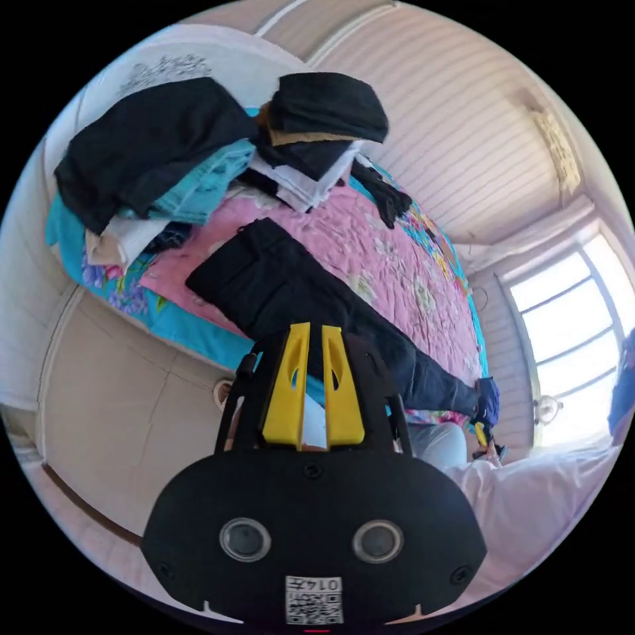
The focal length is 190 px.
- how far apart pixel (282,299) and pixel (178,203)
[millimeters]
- 206 mm
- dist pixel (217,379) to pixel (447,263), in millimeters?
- 1544 mm
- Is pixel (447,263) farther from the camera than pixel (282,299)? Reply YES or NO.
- YES
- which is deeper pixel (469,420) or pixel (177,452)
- pixel (469,420)
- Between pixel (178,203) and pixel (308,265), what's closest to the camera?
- pixel (178,203)
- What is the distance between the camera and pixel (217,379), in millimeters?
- 646 mm
